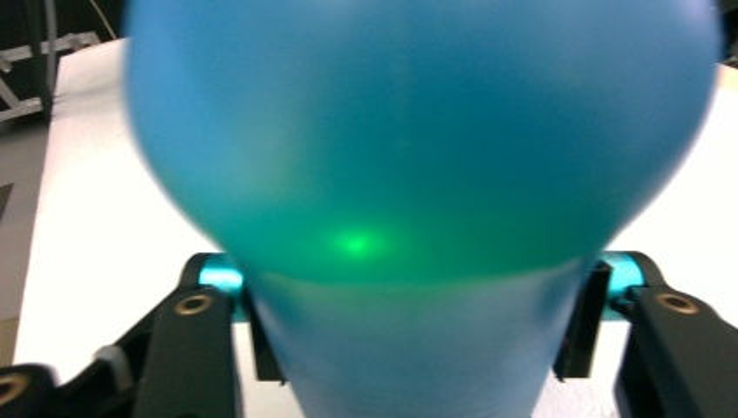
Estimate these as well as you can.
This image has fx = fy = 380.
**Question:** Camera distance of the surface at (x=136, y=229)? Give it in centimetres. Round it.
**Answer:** Approx. 25 centimetres

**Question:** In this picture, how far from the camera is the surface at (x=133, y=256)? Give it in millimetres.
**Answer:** Approx. 231 millimetres

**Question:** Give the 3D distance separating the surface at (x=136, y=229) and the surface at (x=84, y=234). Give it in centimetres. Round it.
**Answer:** Approx. 4 centimetres

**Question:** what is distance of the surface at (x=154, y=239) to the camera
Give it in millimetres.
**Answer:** Approx. 240 millimetres

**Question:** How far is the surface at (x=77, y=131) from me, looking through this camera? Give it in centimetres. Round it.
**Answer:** Approx. 35 centimetres

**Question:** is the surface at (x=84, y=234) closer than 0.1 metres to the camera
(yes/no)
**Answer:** No

